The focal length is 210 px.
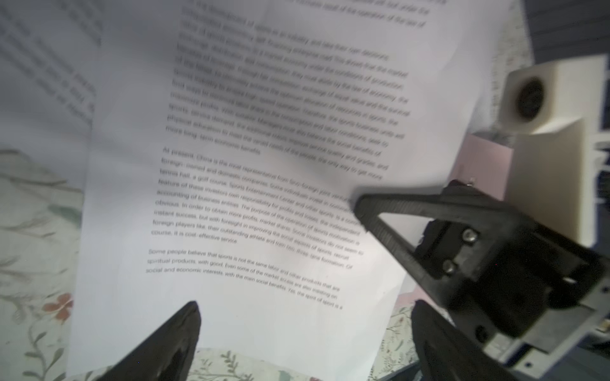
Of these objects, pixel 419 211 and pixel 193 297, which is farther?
pixel 193 297

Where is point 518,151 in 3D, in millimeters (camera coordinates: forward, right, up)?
(128, 128, 22)

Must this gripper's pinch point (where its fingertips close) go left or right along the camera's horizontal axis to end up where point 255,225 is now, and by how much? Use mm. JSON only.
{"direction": "left", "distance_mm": 35}

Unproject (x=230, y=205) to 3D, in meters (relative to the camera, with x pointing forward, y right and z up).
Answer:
(0.153, -0.053, -0.011)

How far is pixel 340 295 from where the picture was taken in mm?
173

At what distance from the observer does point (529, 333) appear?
0.329 ft

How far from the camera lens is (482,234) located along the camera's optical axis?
11.7 cm

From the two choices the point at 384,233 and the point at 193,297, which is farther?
the point at 193,297

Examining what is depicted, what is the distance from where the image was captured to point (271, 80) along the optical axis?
13.7cm

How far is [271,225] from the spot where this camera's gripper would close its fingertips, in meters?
0.073

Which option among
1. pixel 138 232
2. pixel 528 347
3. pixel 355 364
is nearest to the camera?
pixel 528 347

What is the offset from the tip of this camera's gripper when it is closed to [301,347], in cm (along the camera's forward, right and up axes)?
(9.4, -0.2, -7.9)

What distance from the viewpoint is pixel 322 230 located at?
158 millimetres

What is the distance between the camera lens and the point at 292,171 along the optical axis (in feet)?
0.490

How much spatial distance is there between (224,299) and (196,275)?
0.028 meters

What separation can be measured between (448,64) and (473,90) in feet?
0.077

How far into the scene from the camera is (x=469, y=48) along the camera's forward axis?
13.6 centimetres

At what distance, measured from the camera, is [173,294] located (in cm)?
15.5

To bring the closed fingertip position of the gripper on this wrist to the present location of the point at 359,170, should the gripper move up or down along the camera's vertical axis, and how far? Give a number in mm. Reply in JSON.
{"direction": "up", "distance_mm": 64}

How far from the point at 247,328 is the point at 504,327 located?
0.559ft

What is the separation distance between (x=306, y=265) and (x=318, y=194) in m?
0.054

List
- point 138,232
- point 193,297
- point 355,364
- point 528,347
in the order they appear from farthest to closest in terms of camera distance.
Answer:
point 355,364, point 193,297, point 138,232, point 528,347

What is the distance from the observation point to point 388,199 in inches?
5.18

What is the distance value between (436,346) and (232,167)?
5.42 inches

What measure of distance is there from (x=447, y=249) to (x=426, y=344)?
0.215ft

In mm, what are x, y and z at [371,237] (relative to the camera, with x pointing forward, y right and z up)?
(159, 50, -33)
